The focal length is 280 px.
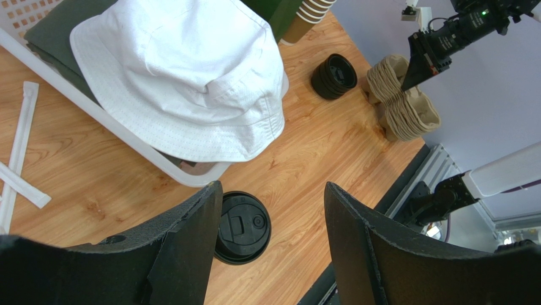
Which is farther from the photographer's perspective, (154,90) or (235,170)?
(235,170)

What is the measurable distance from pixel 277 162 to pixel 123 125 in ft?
0.906

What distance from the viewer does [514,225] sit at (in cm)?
78.9

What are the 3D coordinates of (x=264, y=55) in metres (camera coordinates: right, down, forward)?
(-0.010, -0.109, 0.299)

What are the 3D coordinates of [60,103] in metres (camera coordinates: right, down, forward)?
(-0.295, -0.071, 0.374)

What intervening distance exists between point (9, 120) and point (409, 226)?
726mm

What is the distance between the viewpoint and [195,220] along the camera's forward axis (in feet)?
0.321

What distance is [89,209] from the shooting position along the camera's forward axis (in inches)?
13.57

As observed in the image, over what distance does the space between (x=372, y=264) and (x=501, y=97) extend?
33.63 inches

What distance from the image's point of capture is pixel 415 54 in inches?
22.86

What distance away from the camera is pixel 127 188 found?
376 millimetres

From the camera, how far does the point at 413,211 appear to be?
0.632 meters

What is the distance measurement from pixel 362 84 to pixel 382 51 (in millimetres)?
162

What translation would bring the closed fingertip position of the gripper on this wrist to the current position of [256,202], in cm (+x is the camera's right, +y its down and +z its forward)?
(-2.2, 4.1, 20.2)

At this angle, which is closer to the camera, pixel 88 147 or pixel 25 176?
pixel 25 176

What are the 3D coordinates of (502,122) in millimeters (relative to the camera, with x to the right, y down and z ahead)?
(606, -86, 721)

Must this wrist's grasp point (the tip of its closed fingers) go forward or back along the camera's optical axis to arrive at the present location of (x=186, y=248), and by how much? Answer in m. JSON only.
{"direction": "back", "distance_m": 0.061}

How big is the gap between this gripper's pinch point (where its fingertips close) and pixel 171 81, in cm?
19.5

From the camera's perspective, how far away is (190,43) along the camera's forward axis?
30.4 cm

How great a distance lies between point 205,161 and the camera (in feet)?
1.110

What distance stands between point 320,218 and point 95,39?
1.426 ft

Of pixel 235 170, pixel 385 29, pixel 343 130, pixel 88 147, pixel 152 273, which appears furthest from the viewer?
pixel 385 29

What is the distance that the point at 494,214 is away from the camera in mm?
833

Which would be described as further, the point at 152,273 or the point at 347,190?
the point at 347,190

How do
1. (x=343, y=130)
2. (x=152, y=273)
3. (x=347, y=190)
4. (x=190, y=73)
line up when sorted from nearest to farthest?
(x=152, y=273), (x=190, y=73), (x=347, y=190), (x=343, y=130)

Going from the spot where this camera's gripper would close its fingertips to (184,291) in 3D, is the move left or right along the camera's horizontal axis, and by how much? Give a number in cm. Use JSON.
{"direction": "left", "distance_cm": 2.8}

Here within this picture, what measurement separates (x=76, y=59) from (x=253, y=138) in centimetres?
22.2
